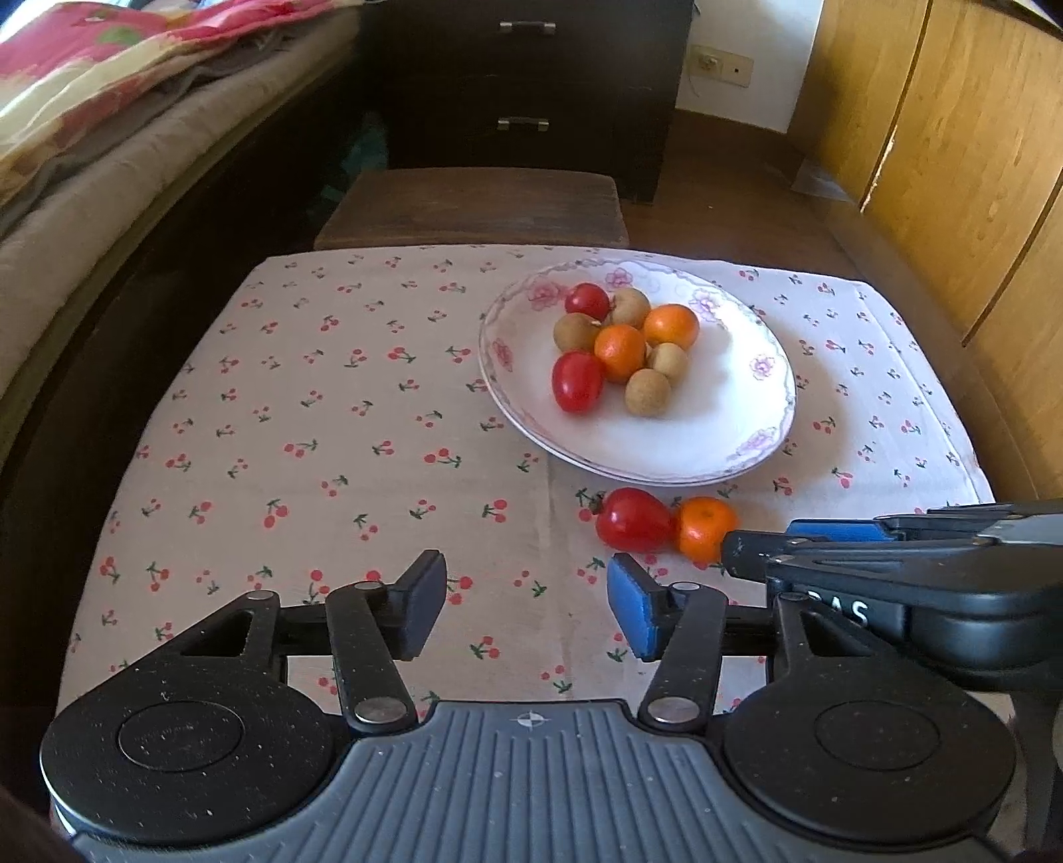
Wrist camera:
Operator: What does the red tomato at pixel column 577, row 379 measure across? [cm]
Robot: 2.9 centimeters
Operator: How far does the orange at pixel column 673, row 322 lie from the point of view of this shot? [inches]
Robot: 11.4 inches
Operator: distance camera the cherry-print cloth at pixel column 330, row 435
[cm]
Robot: 26.7 centimeters
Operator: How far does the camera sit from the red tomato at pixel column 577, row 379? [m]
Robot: 0.265 meters
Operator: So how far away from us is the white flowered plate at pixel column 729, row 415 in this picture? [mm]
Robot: 281 millimeters
